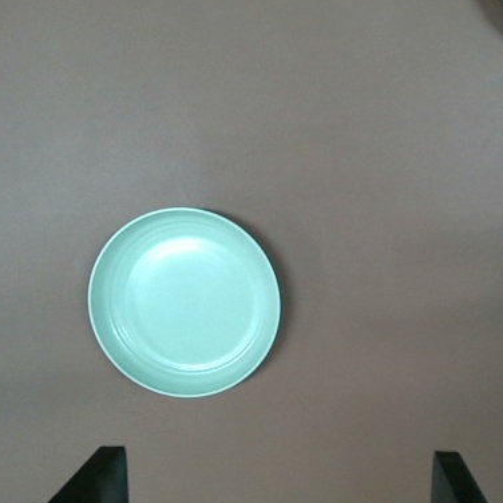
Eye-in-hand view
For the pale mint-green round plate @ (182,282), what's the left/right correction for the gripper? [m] My estimate is 0.130 meters left.
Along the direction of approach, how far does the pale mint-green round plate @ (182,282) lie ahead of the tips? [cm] About 39.2 centimeters, forward only.
